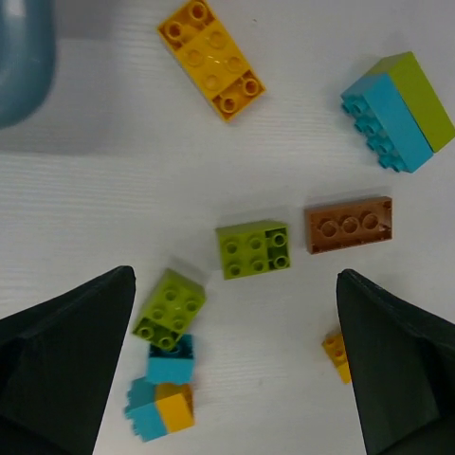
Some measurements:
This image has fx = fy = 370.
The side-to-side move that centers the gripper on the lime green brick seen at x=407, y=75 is 0.100 m right.
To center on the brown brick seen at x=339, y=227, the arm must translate right.
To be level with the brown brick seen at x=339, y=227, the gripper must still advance 0.091 m.
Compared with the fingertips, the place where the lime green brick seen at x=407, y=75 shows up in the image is higher.
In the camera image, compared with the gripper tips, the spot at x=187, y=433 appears lower.
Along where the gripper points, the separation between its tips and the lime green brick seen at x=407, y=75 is 0.129 m.
